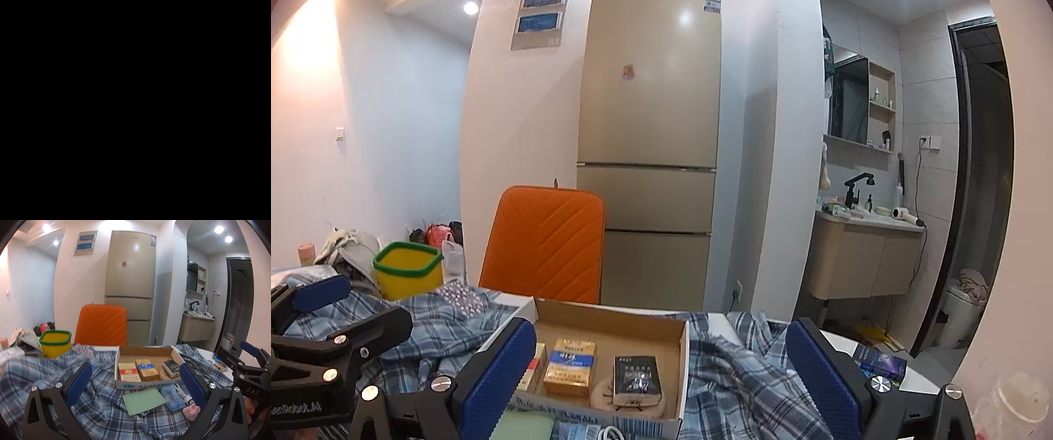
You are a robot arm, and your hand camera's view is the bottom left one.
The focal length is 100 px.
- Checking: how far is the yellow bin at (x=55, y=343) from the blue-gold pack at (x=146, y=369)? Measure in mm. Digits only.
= 332
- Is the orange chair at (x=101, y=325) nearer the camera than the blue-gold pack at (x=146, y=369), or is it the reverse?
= blue-gold pack
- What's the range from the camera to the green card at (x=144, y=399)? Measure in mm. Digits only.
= 219
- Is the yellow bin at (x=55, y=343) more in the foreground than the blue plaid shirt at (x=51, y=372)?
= No.
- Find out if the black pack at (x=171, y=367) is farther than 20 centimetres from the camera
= Yes.
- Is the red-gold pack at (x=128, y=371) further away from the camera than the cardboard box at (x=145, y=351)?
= No.
